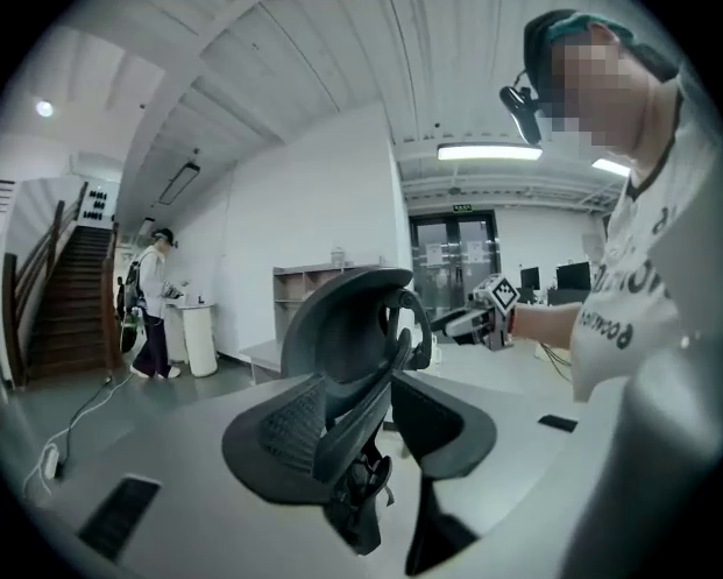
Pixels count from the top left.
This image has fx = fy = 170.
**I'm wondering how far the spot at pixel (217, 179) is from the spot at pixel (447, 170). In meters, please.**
3.4 metres.

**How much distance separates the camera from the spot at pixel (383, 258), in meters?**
1.1 metres.

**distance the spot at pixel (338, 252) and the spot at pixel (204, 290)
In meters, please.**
2.1 metres.

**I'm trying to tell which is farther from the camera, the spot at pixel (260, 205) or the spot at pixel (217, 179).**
The spot at pixel (217, 179).

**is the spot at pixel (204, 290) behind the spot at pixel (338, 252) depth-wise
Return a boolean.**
True

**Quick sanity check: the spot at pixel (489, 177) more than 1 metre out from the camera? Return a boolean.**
True

